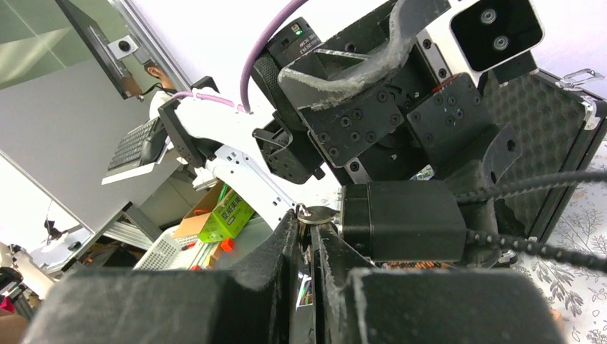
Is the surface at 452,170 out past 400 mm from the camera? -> no
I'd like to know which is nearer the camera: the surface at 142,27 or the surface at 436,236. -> surface at 436,236
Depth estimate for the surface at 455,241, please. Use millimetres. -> 120
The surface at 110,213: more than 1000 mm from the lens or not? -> yes
